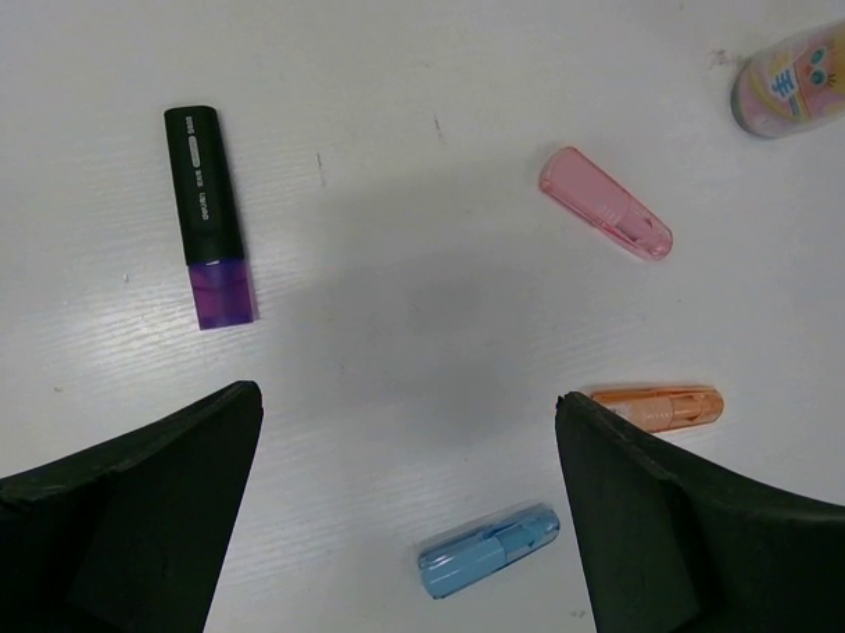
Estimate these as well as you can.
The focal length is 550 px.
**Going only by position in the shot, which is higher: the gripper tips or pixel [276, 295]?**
Pixel [276, 295]

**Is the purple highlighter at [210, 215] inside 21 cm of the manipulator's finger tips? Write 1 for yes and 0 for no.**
1

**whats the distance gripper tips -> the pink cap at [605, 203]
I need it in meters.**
About 0.196 m

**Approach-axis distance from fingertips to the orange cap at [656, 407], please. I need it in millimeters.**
About 86 mm

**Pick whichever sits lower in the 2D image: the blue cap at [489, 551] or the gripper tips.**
The blue cap at [489, 551]

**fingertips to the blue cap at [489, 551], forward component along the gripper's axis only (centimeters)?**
About 1.9 cm

